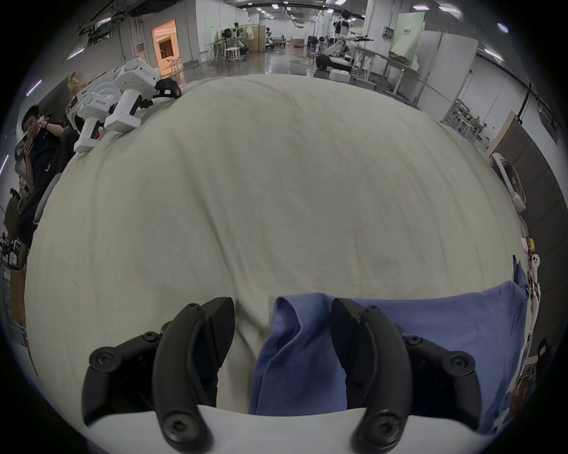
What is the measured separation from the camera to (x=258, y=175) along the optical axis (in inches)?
5.94

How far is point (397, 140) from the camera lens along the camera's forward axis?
0.699 feet

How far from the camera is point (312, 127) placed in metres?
0.20

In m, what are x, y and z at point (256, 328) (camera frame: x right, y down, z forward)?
(-0.017, 0.062, 0.091)

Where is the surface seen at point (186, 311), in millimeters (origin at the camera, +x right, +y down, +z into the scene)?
(-52, 45, 73)

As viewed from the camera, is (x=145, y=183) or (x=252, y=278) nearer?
(x=252, y=278)

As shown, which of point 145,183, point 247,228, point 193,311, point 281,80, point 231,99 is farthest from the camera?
point 281,80

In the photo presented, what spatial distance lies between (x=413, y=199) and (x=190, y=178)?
24.0 cm

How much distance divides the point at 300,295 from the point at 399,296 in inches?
3.11

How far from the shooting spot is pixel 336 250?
0.391 ft

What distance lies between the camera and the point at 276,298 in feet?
0.33

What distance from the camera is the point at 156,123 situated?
22.5 cm

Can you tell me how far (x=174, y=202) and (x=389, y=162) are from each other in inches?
9.76

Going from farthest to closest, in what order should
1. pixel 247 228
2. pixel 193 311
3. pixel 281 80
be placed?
1. pixel 281 80
2. pixel 247 228
3. pixel 193 311

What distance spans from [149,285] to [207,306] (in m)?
0.06

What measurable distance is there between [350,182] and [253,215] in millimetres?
99

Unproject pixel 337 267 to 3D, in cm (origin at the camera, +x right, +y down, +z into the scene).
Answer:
(3.8, 2.8, 11.3)

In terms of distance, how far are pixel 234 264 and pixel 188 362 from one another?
73 millimetres

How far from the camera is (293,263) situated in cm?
11.3

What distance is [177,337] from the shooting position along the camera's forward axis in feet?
0.17

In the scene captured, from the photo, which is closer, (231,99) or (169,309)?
(169,309)

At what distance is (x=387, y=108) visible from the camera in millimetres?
298

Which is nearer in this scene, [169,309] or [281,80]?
[169,309]
